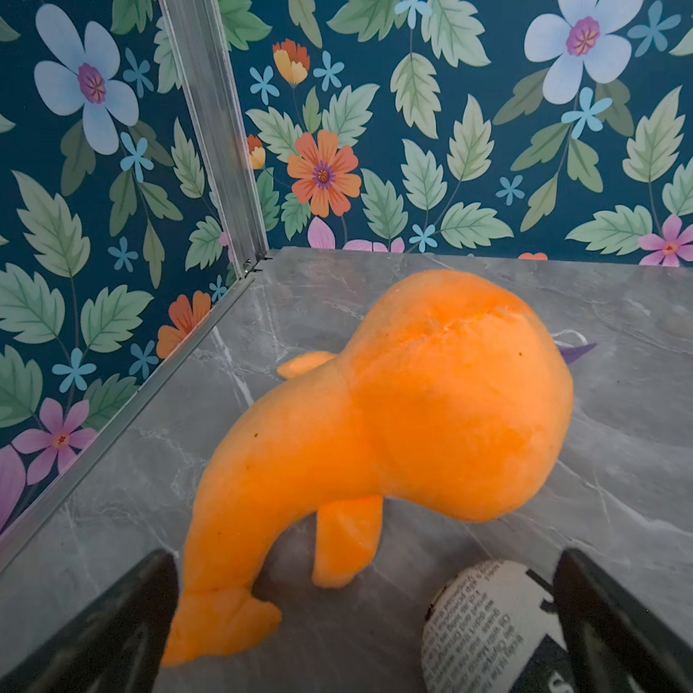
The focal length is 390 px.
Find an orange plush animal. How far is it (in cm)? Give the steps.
Position in the image: (407, 420)
Endpoints: (186, 538), (555, 345)
Size in the image = sqrt((555 - 186)^2 + (538 - 345)^2) = 416 px
Actual size ≈ 18.8 cm
Depth = focal length * actual size / size in the image = 390 * 18.8 / 416 = 17.6 cm
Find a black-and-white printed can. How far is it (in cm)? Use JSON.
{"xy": [484, 623], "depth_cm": 14.3}
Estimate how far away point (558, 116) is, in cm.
37.2
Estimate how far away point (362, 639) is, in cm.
16.9
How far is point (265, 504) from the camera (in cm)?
17.3
